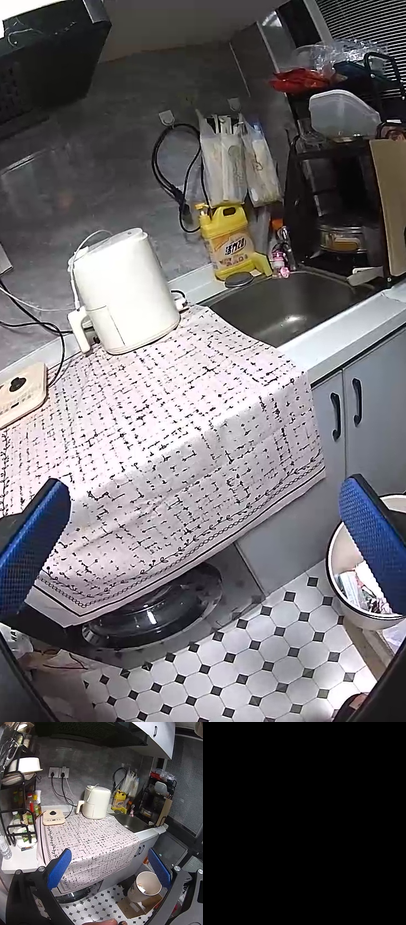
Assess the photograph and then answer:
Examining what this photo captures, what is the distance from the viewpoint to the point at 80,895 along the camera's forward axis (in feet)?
2.285

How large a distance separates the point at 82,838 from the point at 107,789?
0.444 meters

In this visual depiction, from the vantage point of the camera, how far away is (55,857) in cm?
40.3

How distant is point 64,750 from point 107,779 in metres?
0.524

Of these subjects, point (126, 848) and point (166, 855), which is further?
point (166, 855)

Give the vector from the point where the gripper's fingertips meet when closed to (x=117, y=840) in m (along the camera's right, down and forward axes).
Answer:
(0.095, 0.081, 0.486)

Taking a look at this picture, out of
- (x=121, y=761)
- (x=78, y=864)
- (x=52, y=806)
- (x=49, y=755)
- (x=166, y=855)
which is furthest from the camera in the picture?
(x=166, y=855)

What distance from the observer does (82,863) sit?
1.467 feet

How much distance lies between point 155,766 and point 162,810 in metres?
0.607

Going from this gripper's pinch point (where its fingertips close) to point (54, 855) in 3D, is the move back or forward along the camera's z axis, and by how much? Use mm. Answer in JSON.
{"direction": "forward", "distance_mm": 280}

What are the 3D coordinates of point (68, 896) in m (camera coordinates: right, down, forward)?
(-0.304, 0.630, 0.620)

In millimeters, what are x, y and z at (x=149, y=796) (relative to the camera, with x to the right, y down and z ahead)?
(610, -340, 1077)

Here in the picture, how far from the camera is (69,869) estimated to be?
41.9 cm

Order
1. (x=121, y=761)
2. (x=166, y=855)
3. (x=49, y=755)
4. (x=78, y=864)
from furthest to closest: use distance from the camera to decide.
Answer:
(x=166, y=855), (x=121, y=761), (x=49, y=755), (x=78, y=864)

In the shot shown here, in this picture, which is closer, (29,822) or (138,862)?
(29,822)

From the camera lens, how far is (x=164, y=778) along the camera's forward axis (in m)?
0.759

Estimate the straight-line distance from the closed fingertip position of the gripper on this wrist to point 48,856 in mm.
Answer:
397

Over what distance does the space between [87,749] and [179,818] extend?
1182 mm

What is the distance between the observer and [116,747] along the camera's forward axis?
0.748 metres

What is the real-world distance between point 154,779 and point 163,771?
0.152 m

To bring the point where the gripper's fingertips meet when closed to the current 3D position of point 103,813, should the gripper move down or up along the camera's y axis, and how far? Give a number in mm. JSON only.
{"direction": "up", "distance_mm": 118}

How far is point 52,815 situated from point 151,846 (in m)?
1.042

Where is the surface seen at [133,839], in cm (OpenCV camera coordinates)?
(22.5, 11.8, 65.6)

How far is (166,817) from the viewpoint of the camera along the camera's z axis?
3.070 ft

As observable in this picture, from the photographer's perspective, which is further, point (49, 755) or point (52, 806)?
point (52, 806)

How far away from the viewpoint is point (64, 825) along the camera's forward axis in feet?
2.131

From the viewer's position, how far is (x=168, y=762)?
799mm
